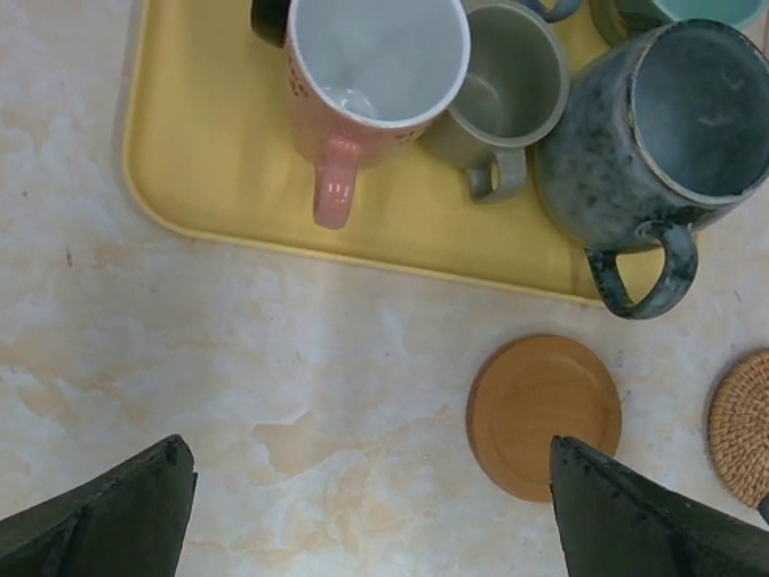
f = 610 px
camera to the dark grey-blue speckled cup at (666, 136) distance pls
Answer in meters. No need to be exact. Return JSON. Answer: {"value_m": 0.30}
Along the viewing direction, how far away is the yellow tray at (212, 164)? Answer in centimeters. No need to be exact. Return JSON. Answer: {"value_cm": 29}
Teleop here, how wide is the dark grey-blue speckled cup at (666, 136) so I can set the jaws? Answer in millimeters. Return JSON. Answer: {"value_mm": 85}
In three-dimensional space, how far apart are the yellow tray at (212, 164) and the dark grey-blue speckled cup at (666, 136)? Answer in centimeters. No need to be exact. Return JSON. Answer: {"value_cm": 22}
